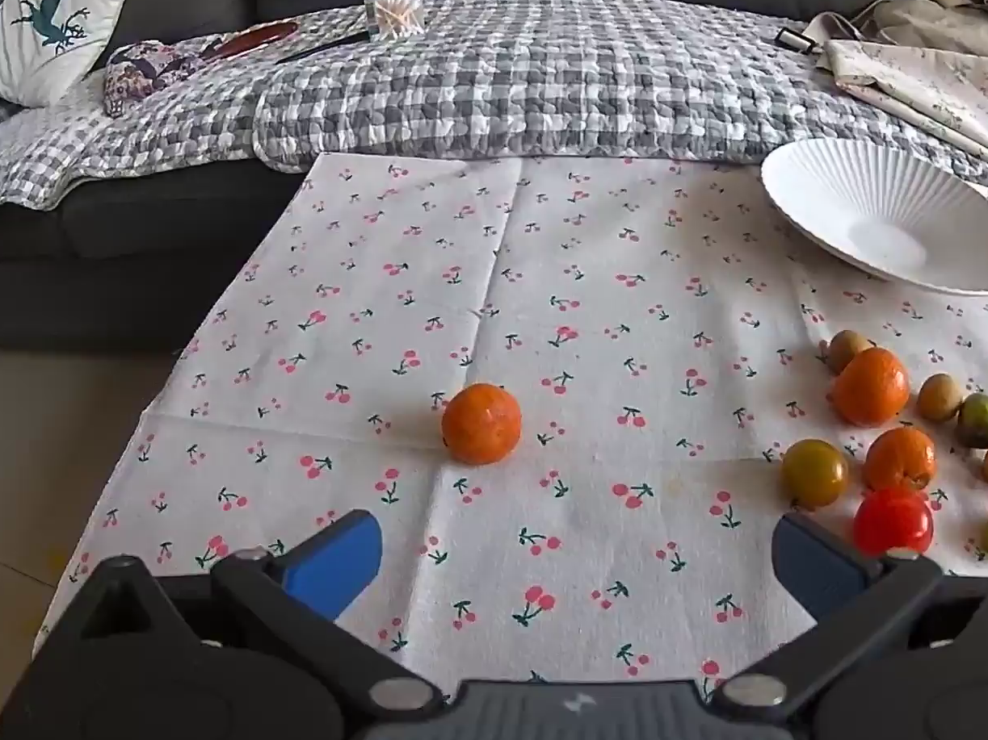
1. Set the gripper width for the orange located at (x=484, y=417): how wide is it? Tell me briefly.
Close to 3.6 cm.
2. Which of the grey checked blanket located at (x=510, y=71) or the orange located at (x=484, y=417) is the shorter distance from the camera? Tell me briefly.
The orange, by the look of it.
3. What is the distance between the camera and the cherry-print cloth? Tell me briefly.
About 35.5 cm.
